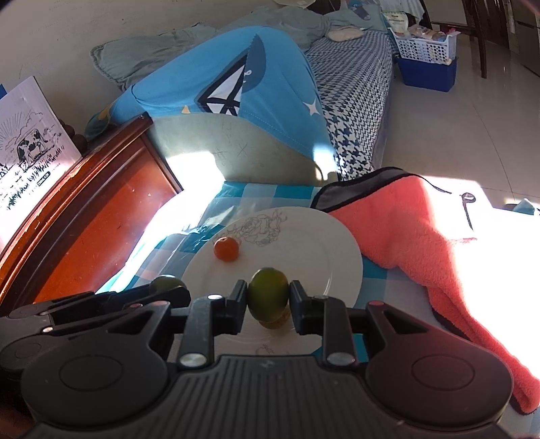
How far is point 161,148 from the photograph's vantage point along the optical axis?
1.446 ft

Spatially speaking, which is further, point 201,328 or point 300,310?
point 300,310

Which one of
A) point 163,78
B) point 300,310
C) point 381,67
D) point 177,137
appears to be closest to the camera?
point 300,310

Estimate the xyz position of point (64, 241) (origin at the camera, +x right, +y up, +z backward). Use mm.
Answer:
(-312, -23, -297)

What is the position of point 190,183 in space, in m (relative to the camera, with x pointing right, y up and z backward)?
(-0.151, 0.088, -0.483)

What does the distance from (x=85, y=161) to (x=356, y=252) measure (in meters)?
0.399

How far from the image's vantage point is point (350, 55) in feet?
2.499

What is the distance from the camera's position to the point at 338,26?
1193 mm

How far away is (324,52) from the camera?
92.1 centimetres

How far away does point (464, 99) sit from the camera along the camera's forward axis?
979 mm

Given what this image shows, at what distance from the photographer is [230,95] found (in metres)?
0.296

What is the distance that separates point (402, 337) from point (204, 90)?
0.350 metres

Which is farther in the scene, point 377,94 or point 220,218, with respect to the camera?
point 377,94

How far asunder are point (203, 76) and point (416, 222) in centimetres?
31.1

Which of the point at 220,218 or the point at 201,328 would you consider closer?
the point at 201,328

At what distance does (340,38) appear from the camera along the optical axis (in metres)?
1.057

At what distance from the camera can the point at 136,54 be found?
1.772 feet

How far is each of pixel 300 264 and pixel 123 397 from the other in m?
0.232

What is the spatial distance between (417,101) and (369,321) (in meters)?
1.494

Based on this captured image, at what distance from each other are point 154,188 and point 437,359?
1.604ft

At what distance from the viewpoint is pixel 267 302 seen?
0.133 m

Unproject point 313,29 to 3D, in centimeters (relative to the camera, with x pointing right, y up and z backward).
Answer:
(29.6, 124.0, -119.4)

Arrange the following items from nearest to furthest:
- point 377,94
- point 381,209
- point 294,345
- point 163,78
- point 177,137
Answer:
1. point 294,345
2. point 381,209
3. point 163,78
4. point 177,137
5. point 377,94
